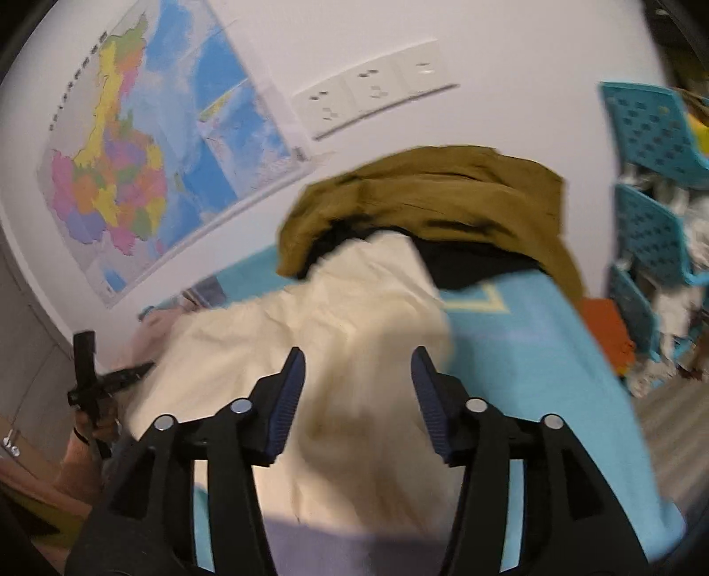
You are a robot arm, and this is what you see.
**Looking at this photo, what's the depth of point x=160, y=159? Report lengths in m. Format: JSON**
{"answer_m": 0.401}

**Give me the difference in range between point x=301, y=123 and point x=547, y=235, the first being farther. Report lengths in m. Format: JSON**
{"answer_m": 0.136}

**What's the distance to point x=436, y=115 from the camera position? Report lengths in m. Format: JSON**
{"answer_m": 0.346}

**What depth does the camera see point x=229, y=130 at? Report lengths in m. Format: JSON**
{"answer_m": 0.377}

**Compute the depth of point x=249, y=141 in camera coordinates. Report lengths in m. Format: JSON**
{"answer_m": 0.390}

